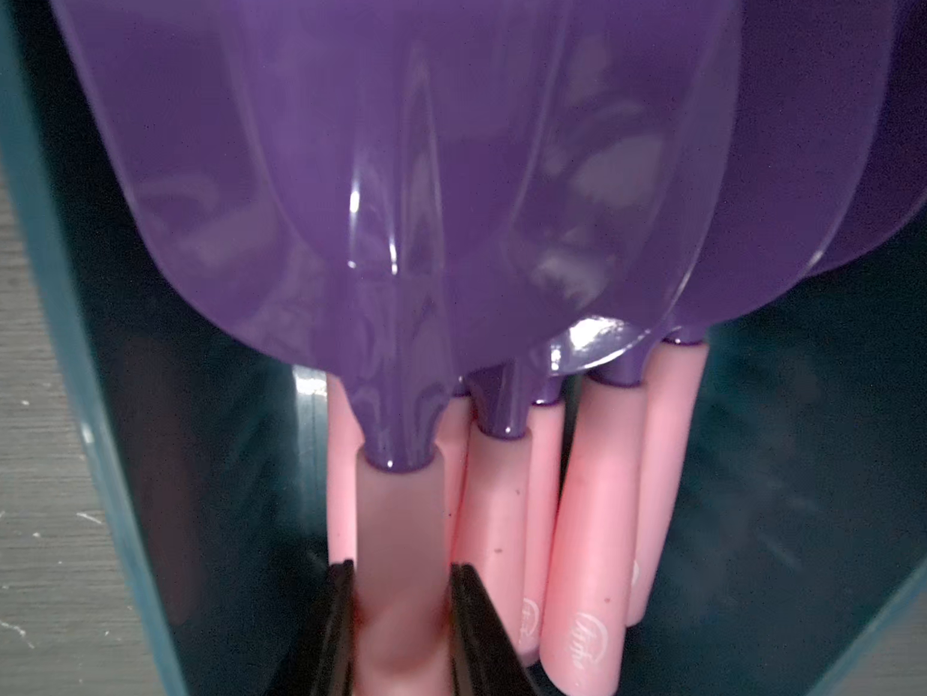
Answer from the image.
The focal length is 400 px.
fingertip centering move for the dark teal storage box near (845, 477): 10.3 cm to the right, 2.1 cm up
forward reach from the jaw tips to the dark teal storage box: 1.2 cm
